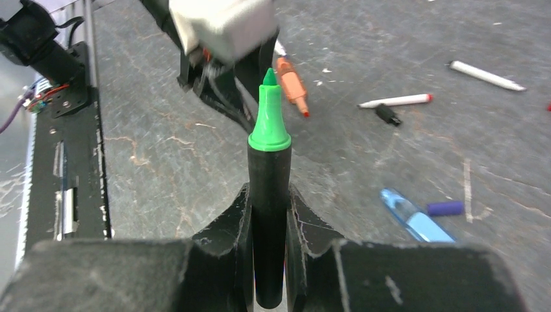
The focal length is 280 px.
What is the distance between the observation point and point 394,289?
31mm

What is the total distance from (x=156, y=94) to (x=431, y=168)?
0.413m

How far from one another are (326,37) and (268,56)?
0.759 ft

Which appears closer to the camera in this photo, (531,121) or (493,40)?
(531,121)

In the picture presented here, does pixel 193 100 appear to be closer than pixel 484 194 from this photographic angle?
No

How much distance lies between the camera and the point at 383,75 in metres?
0.376

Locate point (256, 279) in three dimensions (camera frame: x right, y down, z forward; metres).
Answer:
(-0.008, 0.054, 0.124)

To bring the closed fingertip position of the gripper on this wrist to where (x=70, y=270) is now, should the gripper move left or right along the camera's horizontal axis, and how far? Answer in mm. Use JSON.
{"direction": "left", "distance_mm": 22}

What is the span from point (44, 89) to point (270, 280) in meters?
0.617

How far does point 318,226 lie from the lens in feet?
0.297

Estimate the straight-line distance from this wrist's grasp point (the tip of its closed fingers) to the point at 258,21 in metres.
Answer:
0.096

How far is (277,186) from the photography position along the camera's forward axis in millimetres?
104

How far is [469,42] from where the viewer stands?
37.0 cm

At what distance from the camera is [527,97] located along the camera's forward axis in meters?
0.315

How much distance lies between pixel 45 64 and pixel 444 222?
2.066ft

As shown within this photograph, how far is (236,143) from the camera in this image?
1.232ft

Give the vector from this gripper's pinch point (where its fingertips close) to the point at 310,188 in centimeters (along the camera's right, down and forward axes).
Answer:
(4.3, 1.9, 17.2)

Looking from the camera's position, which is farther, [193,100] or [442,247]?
[193,100]

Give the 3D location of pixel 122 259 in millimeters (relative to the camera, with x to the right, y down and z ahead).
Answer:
(-18, 12, 33)

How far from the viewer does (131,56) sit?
53.2cm

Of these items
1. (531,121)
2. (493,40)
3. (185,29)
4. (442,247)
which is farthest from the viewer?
(493,40)

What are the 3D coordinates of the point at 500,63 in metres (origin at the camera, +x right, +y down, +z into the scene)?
(0.280, -0.116, 0.344)

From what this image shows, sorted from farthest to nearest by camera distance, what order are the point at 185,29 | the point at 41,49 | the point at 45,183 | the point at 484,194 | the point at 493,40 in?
1. the point at 41,49
2. the point at 45,183
3. the point at 493,40
4. the point at 484,194
5. the point at 185,29

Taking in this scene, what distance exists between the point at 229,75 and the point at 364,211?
0.633 ft

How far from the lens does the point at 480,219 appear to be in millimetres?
267

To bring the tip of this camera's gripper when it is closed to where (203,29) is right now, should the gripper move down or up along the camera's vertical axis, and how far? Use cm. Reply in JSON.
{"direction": "up", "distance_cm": 9.1}

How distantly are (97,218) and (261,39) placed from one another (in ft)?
1.102
